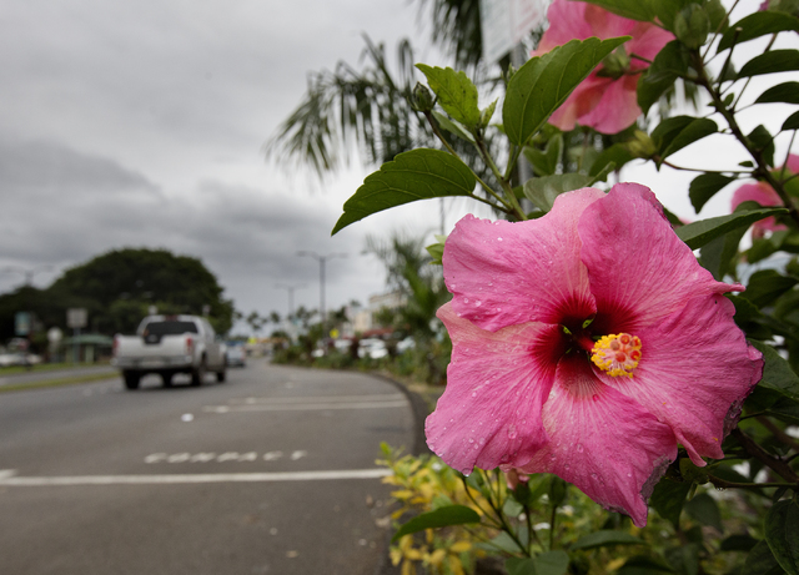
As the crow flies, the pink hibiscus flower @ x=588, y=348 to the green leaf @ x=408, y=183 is 12.1cm.
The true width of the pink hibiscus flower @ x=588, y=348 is 13.2cm.
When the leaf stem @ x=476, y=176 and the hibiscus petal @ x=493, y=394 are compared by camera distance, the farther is the leaf stem.
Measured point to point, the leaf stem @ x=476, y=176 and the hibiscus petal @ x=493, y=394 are 11.7cm apart.
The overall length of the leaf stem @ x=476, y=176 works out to 7.0cm.
